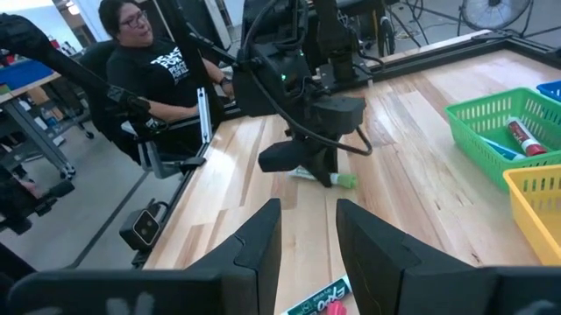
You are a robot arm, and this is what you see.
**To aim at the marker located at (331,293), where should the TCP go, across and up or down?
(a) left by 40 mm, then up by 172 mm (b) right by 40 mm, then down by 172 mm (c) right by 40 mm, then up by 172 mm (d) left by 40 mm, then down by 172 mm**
(b)

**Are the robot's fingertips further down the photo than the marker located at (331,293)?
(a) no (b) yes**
(a)

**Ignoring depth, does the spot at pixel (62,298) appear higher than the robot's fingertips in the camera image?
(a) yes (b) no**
(b)

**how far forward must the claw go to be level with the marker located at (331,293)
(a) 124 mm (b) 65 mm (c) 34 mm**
(a)

